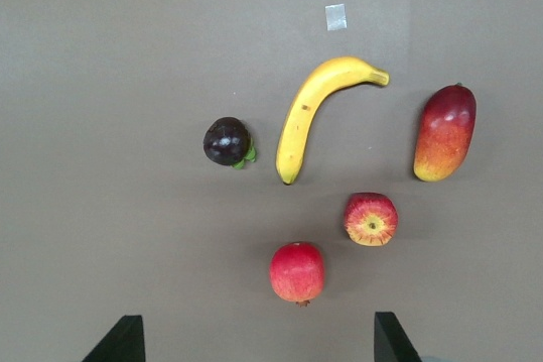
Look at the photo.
Q: Determine whether the pomegranate is narrower than 200 mm. Return a boolean.
A: true
Q: Tell me how far into the scene the pomegranate sits, measured from the camera.
A: 499 mm
